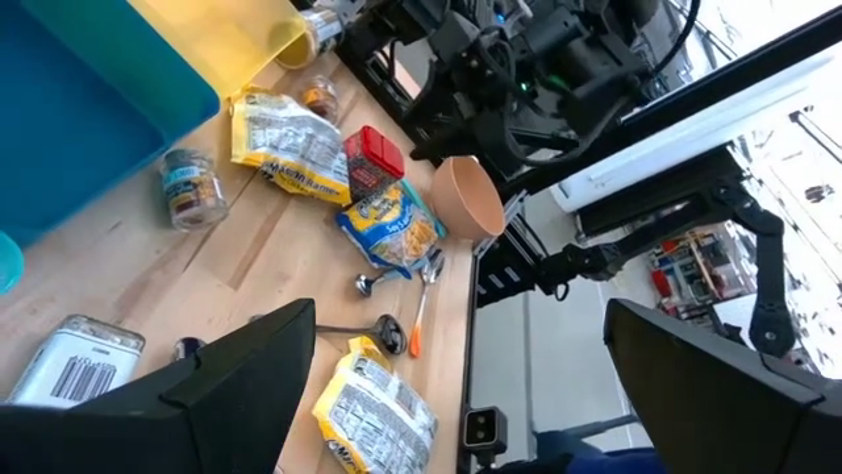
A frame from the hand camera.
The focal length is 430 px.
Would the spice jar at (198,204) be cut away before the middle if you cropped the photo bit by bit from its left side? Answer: yes
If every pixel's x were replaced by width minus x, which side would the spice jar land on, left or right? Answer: right
